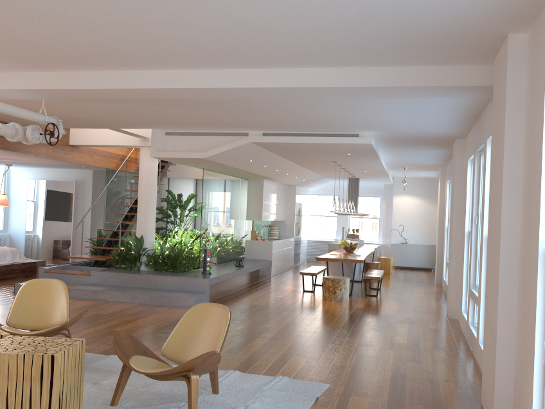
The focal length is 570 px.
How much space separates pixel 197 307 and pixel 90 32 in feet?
7.51

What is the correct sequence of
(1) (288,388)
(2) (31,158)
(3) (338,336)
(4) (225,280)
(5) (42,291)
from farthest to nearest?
(2) (31,158) → (4) (225,280) → (3) (338,336) → (5) (42,291) → (1) (288,388)

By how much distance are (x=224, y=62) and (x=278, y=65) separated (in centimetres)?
48

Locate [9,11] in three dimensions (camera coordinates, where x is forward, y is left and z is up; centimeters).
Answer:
(403, 183, 134)

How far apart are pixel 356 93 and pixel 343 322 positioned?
12.1ft

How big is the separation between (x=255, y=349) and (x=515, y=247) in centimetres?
315

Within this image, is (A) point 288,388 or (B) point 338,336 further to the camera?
(B) point 338,336

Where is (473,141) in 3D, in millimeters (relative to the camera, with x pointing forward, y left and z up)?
(7316, -2594, 817)

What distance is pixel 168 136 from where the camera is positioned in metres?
9.01

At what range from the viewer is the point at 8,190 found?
14572 millimetres

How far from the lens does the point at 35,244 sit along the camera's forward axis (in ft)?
46.6

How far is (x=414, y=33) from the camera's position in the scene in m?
4.07

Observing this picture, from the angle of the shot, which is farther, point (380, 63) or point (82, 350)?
point (380, 63)

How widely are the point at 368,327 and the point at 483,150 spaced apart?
8.98 feet

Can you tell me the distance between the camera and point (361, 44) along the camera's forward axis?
437 cm

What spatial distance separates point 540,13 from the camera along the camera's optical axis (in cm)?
356

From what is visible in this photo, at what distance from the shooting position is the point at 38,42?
15.6 ft

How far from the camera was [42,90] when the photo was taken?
5871 millimetres

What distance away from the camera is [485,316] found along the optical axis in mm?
4552

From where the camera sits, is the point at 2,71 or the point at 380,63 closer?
the point at 380,63

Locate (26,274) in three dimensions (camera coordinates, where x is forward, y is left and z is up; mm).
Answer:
(11481, 4922, -1407)

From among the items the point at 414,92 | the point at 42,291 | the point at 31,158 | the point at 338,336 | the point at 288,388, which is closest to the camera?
the point at 288,388

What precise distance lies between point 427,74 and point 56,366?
369cm
